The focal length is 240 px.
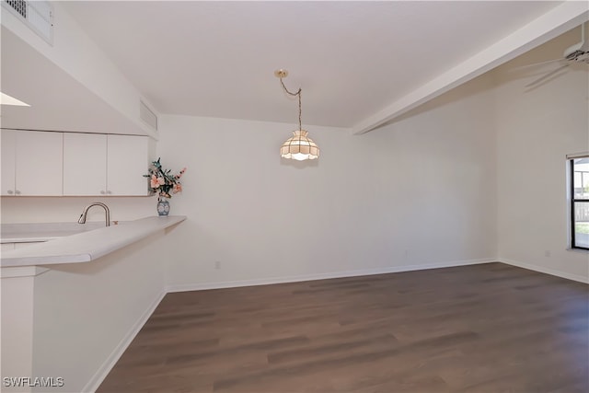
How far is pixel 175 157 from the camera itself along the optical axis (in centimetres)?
362

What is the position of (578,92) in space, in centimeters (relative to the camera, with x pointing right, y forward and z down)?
(474, 393, -174)

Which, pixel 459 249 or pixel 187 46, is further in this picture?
pixel 459 249

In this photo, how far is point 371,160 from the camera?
446cm

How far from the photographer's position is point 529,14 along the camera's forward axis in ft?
5.46

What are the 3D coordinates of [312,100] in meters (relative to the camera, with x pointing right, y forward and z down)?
(0.24, 3.12, -1.27)

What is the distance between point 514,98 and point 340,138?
385 centimetres

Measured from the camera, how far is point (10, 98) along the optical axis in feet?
6.36

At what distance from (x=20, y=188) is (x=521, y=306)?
6.34 m

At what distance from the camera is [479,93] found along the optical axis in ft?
16.3

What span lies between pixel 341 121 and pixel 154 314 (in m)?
3.90

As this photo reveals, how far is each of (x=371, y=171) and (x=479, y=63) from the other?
246 centimetres

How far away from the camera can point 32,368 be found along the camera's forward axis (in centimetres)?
129

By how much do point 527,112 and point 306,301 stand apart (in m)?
5.63

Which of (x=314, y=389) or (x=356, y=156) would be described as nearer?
(x=314, y=389)

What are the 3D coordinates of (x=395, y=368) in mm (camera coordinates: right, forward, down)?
(862, 2014, 1472)

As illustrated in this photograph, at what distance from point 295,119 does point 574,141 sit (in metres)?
4.78

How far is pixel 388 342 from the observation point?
236 centimetres

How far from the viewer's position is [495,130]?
5207 millimetres

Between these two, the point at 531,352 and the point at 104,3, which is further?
the point at 531,352

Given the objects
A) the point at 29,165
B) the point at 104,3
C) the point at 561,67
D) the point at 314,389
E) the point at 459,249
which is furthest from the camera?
the point at 459,249

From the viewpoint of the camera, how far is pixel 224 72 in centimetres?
238

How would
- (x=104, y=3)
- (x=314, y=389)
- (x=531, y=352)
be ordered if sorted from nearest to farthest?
(x=104, y=3) < (x=314, y=389) < (x=531, y=352)
